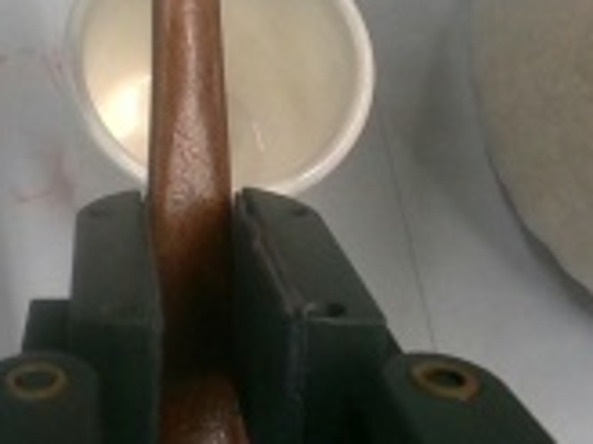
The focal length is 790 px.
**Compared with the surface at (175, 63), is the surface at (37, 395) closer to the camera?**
Yes.

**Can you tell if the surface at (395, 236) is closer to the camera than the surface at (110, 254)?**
No.

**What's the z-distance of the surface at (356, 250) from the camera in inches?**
Approx. 9.1 inches.

